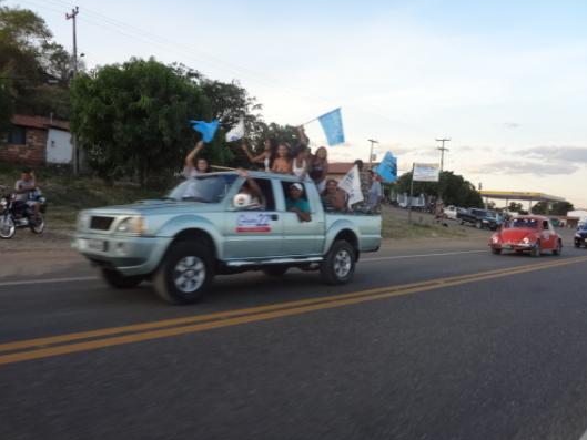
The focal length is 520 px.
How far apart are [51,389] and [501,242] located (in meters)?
17.6

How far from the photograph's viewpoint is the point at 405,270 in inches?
458

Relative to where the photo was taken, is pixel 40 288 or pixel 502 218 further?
pixel 502 218

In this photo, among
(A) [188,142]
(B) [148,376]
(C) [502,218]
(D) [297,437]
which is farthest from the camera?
(C) [502,218]

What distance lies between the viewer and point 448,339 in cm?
550

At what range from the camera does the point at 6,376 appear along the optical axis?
3711 mm

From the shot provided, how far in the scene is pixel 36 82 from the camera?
57200 mm

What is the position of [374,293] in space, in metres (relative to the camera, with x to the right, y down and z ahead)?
(1.28, 1.16, 8.22)

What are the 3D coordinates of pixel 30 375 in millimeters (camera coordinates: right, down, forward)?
(-1893, 1118, 3764)

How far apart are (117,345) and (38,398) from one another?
49.5 inches

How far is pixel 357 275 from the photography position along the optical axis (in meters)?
10.5

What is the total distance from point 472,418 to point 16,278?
275 inches

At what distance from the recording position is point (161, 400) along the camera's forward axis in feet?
11.3

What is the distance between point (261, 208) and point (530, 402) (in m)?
4.55

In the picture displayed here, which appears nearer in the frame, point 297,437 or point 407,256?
point 297,437

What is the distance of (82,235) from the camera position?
6.79 m

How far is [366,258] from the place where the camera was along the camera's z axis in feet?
45.9

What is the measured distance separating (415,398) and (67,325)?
346cm

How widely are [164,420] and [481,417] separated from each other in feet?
6.72

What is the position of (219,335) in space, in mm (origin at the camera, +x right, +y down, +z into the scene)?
(-735, 1142, 5164)

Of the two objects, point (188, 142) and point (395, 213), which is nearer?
point (188, 142)

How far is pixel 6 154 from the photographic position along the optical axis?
1531 inches

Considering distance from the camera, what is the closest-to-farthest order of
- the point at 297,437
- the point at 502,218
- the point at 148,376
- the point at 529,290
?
the point at 297,437 → the point at 148,376 → the point at 529,290 → the point at 502,218
